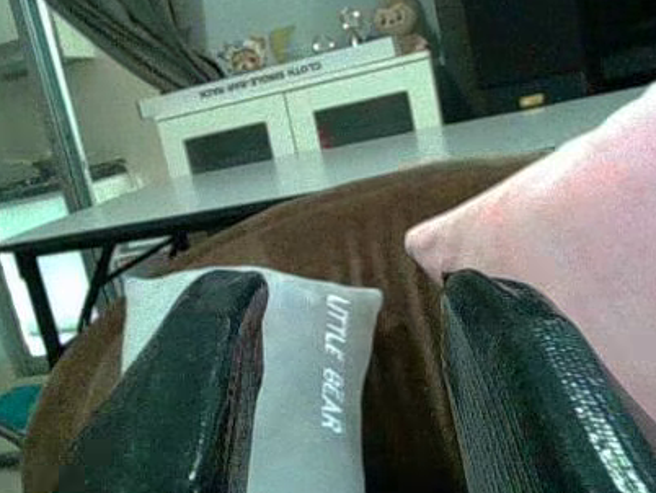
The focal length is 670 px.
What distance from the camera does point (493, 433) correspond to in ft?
0.250

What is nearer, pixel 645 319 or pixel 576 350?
pixel 576 350

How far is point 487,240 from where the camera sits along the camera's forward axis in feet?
1.334

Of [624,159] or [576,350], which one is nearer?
[576,350]

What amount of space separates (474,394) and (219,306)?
34mm

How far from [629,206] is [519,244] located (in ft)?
0.228

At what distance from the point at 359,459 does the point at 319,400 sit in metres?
0.063

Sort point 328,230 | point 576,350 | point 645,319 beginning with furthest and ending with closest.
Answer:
point 328,230 > point 645,319 > point 576,350

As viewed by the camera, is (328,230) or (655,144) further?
(328,230)

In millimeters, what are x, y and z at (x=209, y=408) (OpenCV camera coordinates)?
(-11, 16, 64)

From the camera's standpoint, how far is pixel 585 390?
6.7cm

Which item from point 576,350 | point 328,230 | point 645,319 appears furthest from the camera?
point 328,230

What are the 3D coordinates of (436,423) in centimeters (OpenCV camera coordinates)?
(12.0, 19.7, 74.9)

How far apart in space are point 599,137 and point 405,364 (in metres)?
0.447

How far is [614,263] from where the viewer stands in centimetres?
32.8

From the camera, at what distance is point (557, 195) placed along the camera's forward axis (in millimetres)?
368

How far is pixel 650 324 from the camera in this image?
30.5 cm

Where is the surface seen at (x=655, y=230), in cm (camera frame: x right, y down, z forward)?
(15.2, -0.7, 31.3)

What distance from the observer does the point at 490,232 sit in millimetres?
407

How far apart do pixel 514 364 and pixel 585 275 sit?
288 millimetres

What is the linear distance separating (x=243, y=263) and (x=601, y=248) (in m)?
0.542

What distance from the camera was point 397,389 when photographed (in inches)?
29.83

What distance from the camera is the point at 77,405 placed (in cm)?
67.3
